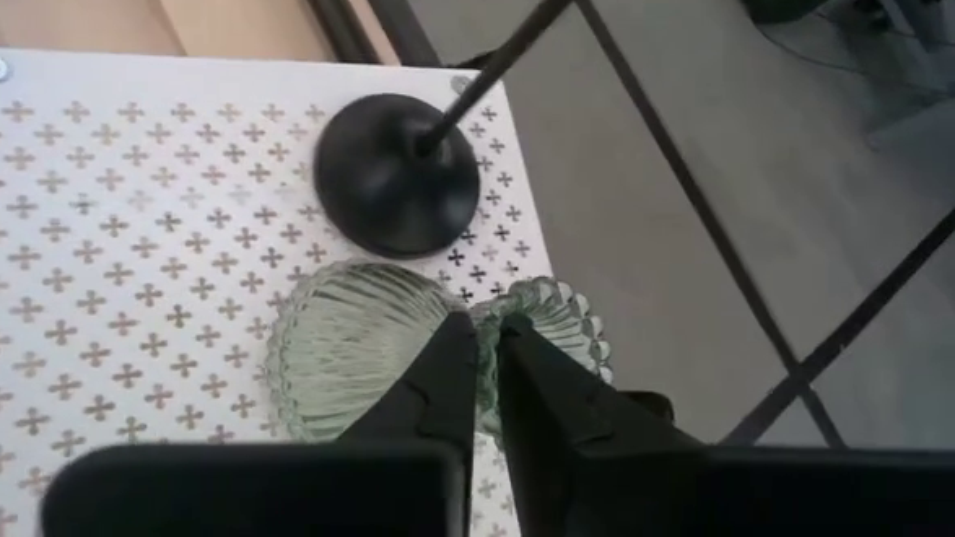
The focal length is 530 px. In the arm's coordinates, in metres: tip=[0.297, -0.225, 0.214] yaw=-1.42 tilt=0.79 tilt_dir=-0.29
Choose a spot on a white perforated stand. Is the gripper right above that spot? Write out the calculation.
White perforated stand: at (108, 244)
Spot straight below the gripper: (363, 377)
Offset right in the image ≈ -0.086 m
Offset up in the image ≈ 0.037 m
Image right, in the arm's axes = (cos(yaw), sin(yaw)) = (cos(-1.42), sin(-1.42)) = (0.150, -0.989)
Image up, in the arm's axes = (-sin(yaw), cos(yaw)) = (0.989, 0.150)
Move = offset right · image right + offset up · image up = -0.086 · (0.150, -0.989) + 0.037 · (0.989, 0.150) = (0.024, 0.091) m
Target = tip + move = (0.297, -0.225) + (0.024, 0.091) = (0.321, -0.134) m
Length of the move = √(0.024² + 0.091²) = 0.094 m
Lined up (within 0.02 m)? 0.094 ≥ 0.02, so no
